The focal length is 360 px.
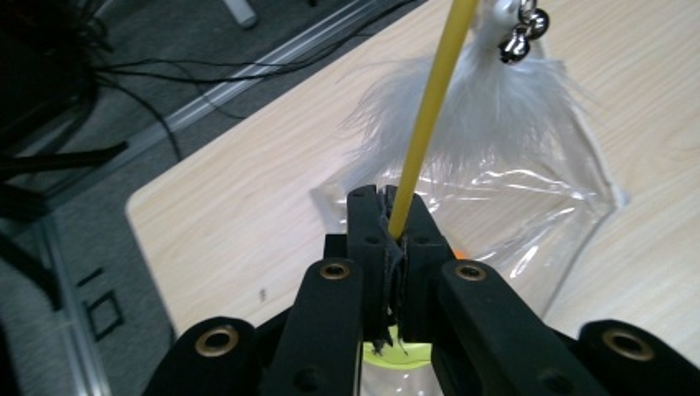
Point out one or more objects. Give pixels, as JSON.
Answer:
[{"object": "white feather tuft", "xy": [487, 124]}]

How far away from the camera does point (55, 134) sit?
1365 mm

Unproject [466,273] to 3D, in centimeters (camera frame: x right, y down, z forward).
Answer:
(2.5, 1.6, 7.7)

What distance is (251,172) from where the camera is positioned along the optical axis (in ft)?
1.552

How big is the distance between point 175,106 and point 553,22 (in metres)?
1.250

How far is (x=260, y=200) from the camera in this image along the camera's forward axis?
1.509 feet

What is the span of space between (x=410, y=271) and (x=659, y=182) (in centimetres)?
45.3

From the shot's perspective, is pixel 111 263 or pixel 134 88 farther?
pixel 134 88

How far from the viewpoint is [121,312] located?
44.20 inches

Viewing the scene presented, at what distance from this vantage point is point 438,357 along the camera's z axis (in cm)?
7.9

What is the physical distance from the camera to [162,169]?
1249 millimetres

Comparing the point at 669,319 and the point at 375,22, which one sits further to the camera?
the point at 375,22

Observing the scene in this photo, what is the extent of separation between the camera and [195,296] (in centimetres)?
43.6

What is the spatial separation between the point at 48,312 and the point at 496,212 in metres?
1.417

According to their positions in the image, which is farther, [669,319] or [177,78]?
[177,78]

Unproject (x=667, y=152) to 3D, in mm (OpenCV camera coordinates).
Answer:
(360, -52, 402)

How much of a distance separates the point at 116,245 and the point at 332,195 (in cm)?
108.2

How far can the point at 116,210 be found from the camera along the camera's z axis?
1233mm
